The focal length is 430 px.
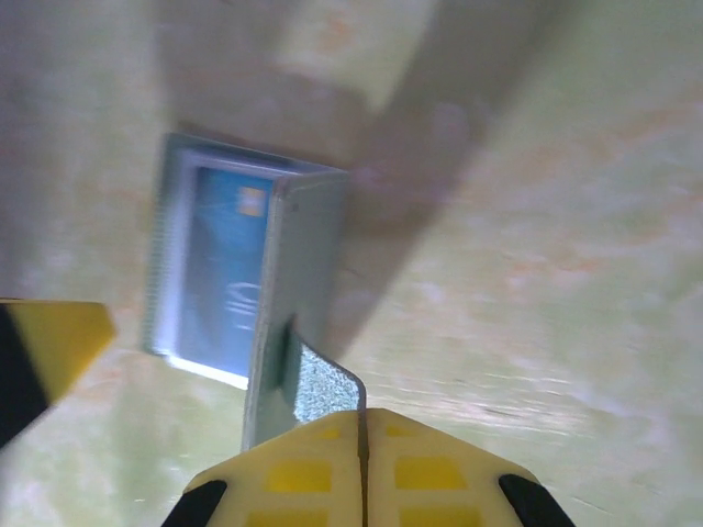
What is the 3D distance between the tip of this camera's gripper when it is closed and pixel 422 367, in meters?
0.091

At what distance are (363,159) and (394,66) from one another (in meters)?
0.037

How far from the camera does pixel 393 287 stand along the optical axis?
0.177 metres

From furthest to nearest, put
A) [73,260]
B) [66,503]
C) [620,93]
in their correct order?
[66,503] → [73,260] → [620,93]

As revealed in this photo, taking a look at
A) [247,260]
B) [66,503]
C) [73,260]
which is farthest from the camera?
[66,503]

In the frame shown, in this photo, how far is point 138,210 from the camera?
0.203 metres

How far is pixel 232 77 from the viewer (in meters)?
0.180

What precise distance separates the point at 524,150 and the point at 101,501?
0.286m

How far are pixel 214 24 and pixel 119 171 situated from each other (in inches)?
3.22

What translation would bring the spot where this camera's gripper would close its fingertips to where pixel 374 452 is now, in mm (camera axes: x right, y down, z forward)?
(1, -5, -22)

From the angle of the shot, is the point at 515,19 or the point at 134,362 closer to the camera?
the point at 515,19

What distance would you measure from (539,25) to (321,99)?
8.4 cm

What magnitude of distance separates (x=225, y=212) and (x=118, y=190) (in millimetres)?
67

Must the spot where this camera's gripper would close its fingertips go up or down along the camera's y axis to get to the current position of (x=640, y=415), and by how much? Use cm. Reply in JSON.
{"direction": "down", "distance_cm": 2.1}

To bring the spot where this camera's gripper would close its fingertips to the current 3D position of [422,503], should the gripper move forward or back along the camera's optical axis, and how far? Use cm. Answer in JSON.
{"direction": "back", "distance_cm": 3.5}

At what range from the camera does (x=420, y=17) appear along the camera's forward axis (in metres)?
0.158

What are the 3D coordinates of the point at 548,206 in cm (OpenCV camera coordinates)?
(7.2, -2.1, 15.7)

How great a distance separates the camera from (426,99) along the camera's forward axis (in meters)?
0.162

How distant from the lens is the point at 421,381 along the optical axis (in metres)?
0.181

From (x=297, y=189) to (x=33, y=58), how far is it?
0.176m

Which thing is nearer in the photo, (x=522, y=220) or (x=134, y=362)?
(x=522, y=220)

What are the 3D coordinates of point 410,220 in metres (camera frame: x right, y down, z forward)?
(0.022, -0.018, 0.171)

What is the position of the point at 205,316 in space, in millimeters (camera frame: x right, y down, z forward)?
(-66, 23, 189)

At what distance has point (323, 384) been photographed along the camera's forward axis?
114 mm

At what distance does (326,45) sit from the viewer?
0.551 ft

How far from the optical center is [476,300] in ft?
0.556

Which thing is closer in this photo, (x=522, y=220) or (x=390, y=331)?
(x=522, y=220)
